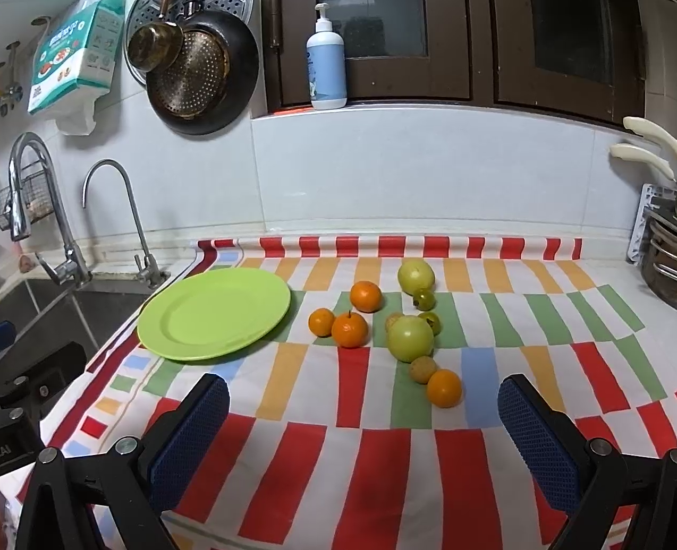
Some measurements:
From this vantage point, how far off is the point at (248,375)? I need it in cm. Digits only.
33.2
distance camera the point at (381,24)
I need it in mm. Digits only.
447
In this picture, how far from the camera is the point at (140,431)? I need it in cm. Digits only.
26.2
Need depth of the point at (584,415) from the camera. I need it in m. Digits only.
0.226
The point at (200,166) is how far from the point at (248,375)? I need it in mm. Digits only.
408
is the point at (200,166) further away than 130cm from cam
no
